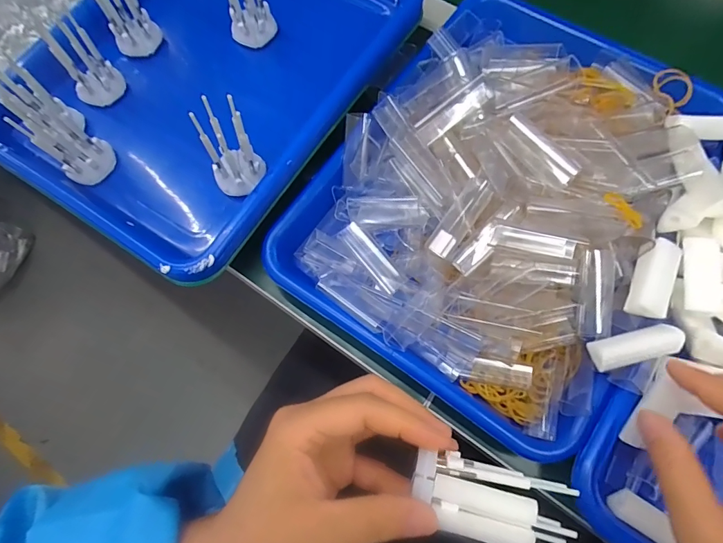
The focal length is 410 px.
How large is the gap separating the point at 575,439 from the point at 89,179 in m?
0.397

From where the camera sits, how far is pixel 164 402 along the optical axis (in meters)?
1.108

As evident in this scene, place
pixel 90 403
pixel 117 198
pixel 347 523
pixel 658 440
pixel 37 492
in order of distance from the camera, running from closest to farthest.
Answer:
pixel 347 523 → pixel 658 440 → pixel 37 492 → pixel 117 198 → pixel 90 403

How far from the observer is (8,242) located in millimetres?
1082

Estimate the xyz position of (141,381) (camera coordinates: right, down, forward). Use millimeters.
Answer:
(-580, 291, 1067)

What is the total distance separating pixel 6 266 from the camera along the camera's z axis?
1094 mm

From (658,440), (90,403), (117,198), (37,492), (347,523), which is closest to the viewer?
(347,523)

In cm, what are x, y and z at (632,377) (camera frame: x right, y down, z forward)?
(16.5, 6.5, 25.6)

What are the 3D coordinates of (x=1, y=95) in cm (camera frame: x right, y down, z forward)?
(-24.9, -12.2, 28.1)

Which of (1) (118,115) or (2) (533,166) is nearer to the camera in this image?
(2) (533,166)

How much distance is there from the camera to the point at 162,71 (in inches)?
15.26

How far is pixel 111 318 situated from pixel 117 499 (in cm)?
96.7

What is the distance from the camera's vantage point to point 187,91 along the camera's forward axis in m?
0.416

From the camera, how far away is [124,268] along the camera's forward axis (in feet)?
3.367

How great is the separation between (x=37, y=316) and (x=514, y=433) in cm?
129.1

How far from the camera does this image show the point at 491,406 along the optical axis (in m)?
0.281

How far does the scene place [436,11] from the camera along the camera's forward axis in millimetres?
414

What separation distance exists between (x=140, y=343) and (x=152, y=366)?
0.074 meters

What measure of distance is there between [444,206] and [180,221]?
21.2 cm

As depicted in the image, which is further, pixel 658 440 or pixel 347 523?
pixel 658 440

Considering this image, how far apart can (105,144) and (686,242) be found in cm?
41.2

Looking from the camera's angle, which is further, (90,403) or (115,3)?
(90,403)

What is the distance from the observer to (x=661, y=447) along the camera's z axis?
0.702 feet
